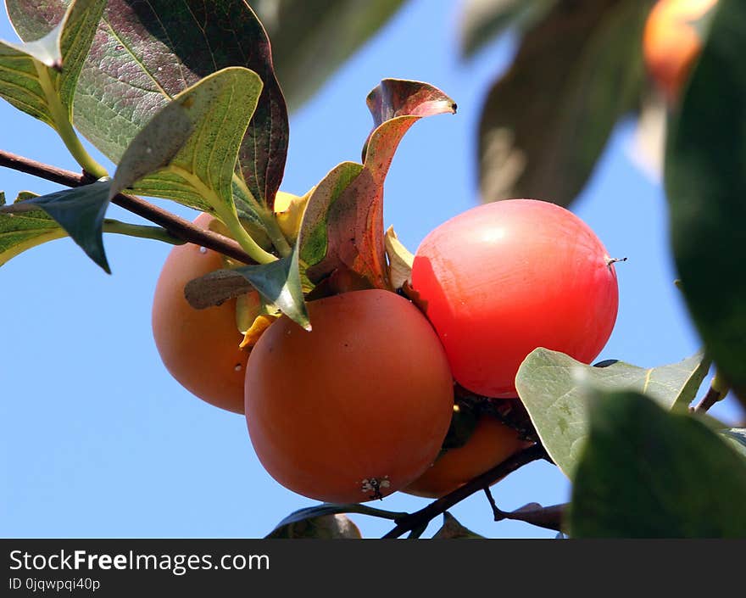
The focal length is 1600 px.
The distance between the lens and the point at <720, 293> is 347 mm.
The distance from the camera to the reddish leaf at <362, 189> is 513 mm.
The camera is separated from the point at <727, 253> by 345 mm.
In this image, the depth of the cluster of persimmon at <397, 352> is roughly 502 mm.
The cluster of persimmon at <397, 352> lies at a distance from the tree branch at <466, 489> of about 80 mm.
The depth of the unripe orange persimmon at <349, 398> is 497 mm.
